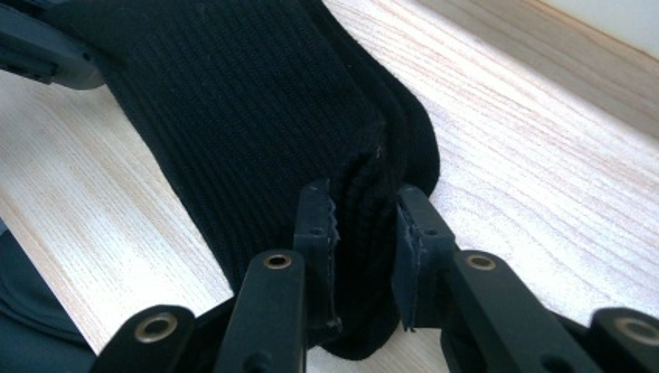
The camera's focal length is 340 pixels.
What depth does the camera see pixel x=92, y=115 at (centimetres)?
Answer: 16.1 centimetres.
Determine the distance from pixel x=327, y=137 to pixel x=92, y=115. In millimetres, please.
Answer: 129 millimetres.
